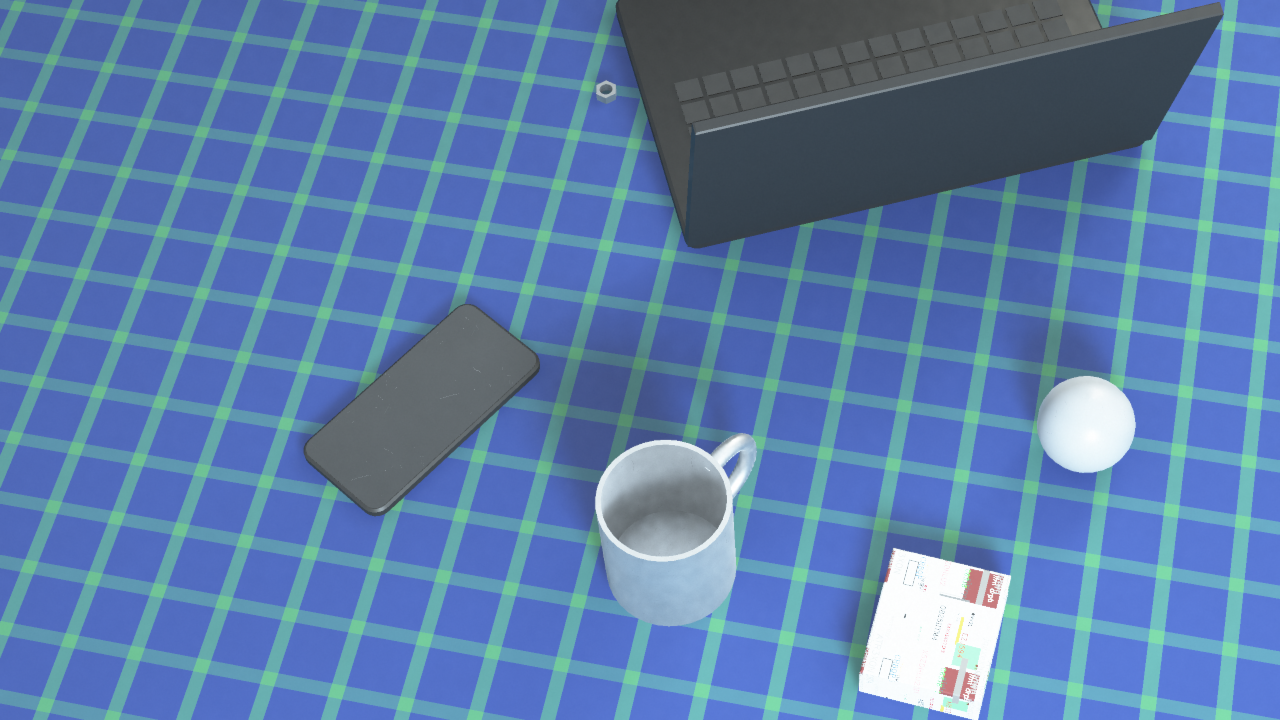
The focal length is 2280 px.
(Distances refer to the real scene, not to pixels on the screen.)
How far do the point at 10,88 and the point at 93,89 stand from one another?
0.191ft

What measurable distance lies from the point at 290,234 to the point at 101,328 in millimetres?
134

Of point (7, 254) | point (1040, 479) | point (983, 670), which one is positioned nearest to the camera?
point (983, 670)

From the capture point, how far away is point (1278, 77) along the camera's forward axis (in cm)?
149.9

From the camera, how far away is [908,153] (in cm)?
138.2

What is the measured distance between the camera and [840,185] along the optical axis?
1407mm

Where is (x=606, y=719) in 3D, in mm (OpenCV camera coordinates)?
(-19, 204, 1293)

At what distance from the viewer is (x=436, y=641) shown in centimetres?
132.5

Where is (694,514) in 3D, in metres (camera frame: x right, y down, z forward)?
(0.032, 0.092, 1.353)

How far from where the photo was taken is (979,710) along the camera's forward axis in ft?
4.161

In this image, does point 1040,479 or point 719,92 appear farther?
point 719,92

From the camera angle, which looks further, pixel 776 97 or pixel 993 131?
pixel 776 97

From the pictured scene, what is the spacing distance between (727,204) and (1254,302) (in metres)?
0.332

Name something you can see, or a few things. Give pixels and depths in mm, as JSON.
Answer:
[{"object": "mug", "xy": [671, 520], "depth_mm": 1352}, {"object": "laptop", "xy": [893, 115], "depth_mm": 1314}]

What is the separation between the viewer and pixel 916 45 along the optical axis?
1.515 metres

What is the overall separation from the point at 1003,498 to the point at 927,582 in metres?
0.088

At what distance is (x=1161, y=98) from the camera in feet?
4.589

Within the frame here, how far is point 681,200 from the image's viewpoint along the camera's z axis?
1.462 m
